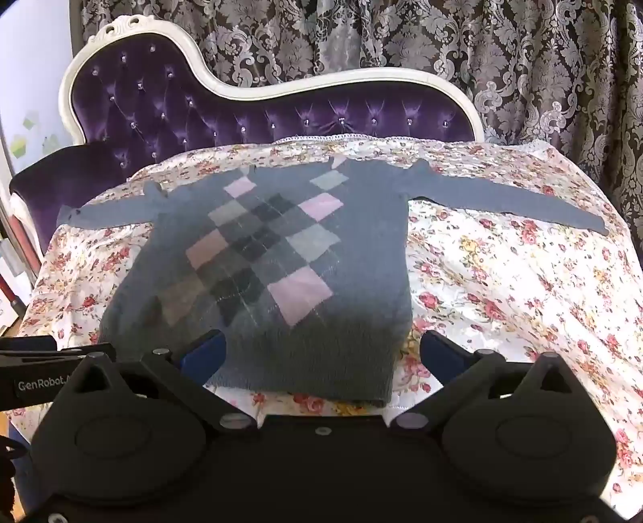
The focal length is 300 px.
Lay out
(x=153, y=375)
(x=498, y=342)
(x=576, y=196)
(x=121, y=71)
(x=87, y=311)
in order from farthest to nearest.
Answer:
(x=121, y=71) → (x=576, y=196) → (x=87, y=311) → (x=498, y=342) → (x=153, y=375)

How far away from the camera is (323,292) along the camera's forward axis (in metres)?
0.277

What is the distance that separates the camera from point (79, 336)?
24.4 centimetres

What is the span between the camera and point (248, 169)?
1.864ft

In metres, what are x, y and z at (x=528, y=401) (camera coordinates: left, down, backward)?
(-0.048, 0.033, -0.054)

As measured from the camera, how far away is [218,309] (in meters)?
0.263

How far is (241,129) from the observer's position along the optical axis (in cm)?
76.5

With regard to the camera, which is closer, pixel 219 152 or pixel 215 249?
pixel 215 249

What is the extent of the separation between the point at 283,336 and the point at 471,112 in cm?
77.5

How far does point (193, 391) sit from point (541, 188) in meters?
0.634

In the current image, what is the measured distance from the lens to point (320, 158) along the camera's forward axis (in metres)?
0.605

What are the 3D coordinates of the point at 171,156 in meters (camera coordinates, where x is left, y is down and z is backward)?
(0.462, -0.323, -0.776)

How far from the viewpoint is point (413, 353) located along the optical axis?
222mm

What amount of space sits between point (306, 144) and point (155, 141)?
0.468 meters

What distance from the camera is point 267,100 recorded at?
28.65 inches

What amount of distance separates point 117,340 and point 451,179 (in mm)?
528

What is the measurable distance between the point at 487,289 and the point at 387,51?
0.696m

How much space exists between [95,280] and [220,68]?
70.5 cm

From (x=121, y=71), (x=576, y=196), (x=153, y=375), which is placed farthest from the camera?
(x=121, y=71)

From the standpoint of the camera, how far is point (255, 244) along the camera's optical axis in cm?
35.4

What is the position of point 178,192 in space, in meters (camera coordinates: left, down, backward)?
(0.282, -0.136, -0.515)

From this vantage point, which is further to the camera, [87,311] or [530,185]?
[530,185]

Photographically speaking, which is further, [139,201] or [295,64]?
[295,64]
